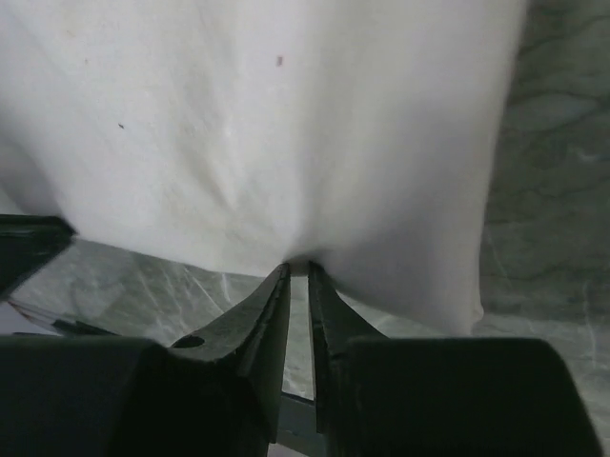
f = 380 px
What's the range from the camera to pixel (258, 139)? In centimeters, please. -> Relative to the camera, pixel (258, 139) sits at a depth of 11.3cm.
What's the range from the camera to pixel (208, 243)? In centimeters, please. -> Relative to the camera, pixel (208, 243) sits at a depth of 15.8cm.
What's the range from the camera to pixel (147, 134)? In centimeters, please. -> Relative to the camera, pixel (147, 134) sits at a depth of 13.3cm.
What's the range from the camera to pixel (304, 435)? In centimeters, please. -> Relative to the camera, pixel (304, 435) sits at a depth of 31.2cm.
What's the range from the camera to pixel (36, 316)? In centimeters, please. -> Relative to the camera, pixel (36, 316) sits at a depth of 52.8cm.
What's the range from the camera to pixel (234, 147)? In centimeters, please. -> Relative to the camera, pixel (234, 147) sits at a depth of 12.0cm.
